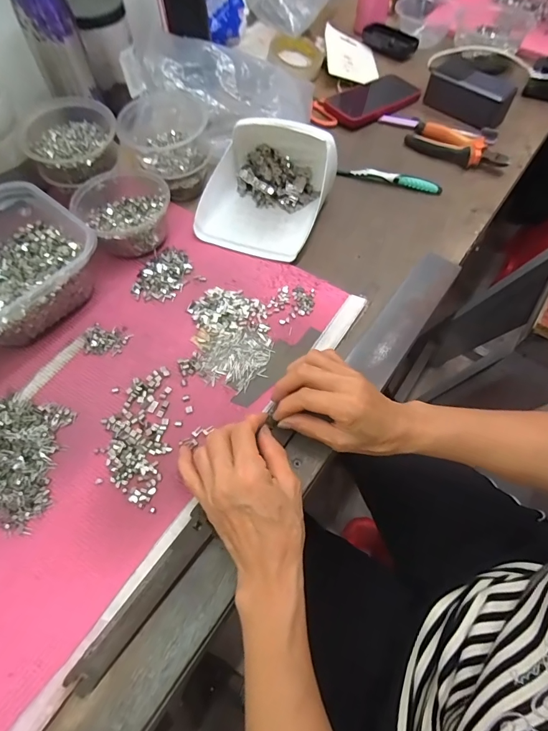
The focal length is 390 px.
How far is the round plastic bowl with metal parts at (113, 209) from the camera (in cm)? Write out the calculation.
Edge pixels: (69, 209), (168, 209)
Actual size ~ 12.6 cm
Size in the image = 168 - 69 = 99 px
Depth = focal length * actual size / size in the image = 390 * 12.6 / 99 = 49.6 cm
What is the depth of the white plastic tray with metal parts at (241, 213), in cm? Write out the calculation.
Edge pixels: (298, 122), (238, 252)
Actual size ~ 18.5 cm
Size in the image = sqrt((298 - 238)**2 + (252 - 122)**2) = 143 px
Depth = focal length * actual size / size in the image = 390 * 18.5 / 143 = 50.5 cm
